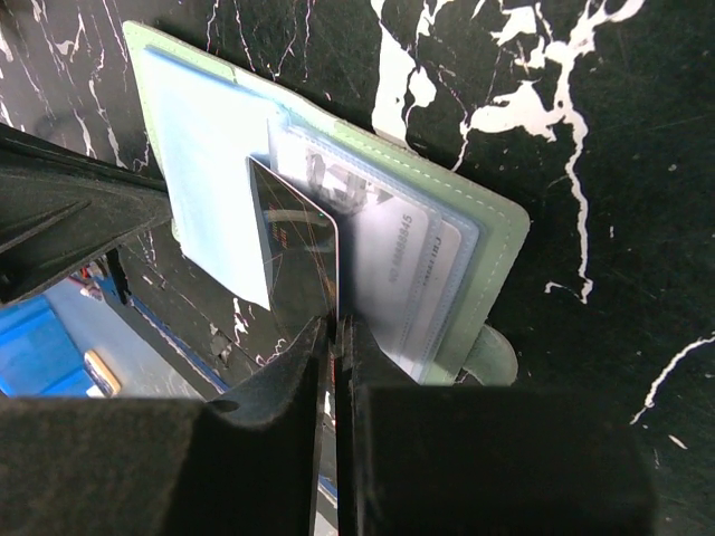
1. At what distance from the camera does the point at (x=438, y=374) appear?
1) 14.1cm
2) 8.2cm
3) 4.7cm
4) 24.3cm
1
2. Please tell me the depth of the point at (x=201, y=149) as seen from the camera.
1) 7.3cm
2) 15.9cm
2
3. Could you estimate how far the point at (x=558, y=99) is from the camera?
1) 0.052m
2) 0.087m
2
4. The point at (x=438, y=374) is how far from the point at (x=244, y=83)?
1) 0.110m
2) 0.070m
1
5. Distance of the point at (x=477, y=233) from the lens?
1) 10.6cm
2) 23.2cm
1
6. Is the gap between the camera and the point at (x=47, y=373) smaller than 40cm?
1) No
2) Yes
1
